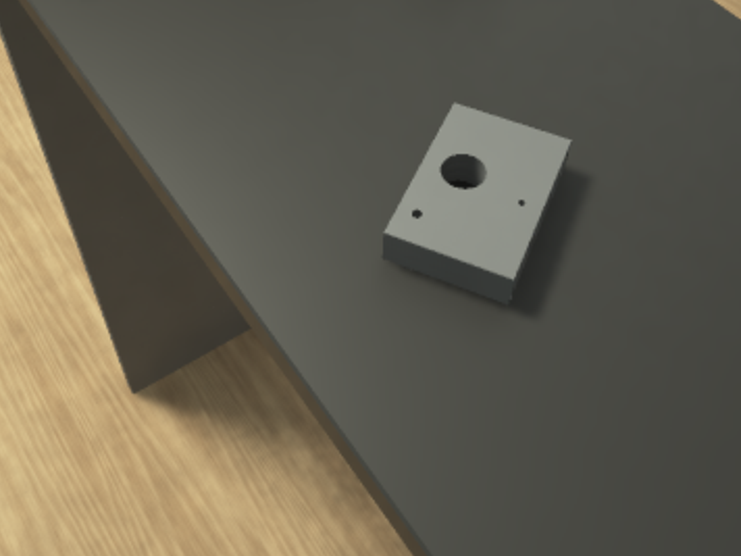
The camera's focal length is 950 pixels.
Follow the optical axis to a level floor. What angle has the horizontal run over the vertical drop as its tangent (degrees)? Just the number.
34

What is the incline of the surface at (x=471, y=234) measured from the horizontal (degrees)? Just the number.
0

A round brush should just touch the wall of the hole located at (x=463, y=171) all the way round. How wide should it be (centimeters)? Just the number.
3

